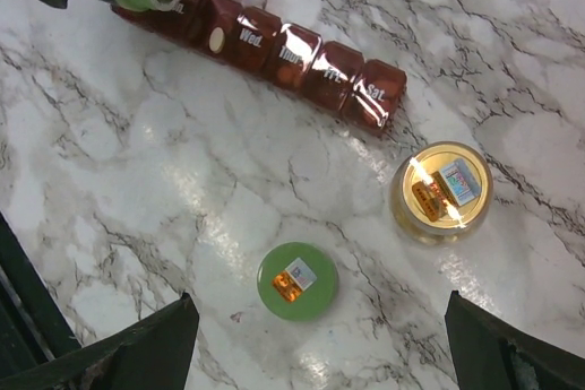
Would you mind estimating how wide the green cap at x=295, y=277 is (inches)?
2

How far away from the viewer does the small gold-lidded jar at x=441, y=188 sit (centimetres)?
19

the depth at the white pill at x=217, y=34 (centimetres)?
29

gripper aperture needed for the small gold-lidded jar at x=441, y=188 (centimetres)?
4

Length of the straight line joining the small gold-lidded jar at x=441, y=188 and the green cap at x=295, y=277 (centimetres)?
12

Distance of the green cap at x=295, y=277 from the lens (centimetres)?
28

